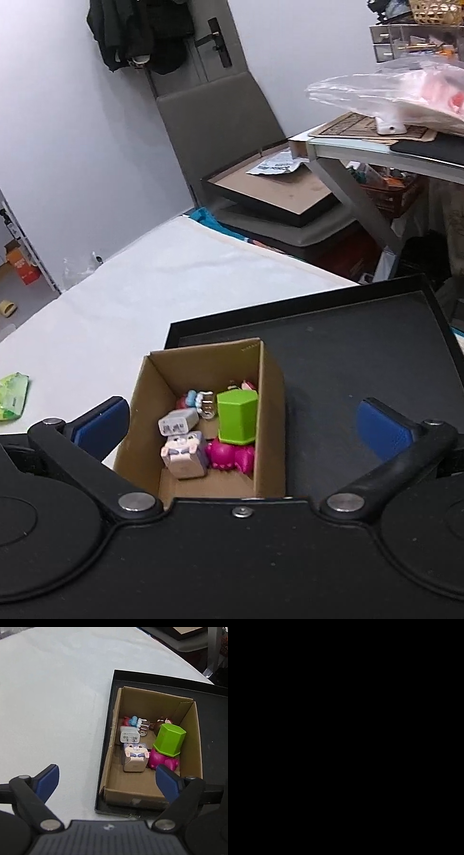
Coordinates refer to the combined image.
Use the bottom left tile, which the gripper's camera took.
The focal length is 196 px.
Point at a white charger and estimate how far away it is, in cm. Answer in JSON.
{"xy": [129, 737], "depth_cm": 34.5}
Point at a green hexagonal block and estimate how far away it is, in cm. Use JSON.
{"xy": [169, 740], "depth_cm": 33.1}
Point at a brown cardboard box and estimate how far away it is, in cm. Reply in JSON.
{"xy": [192, 729], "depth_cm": 33.1}
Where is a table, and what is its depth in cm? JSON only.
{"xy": [31, 703], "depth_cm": 43.8}
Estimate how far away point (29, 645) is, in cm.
57.9
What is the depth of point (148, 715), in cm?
39.5
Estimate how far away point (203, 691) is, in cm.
48.1
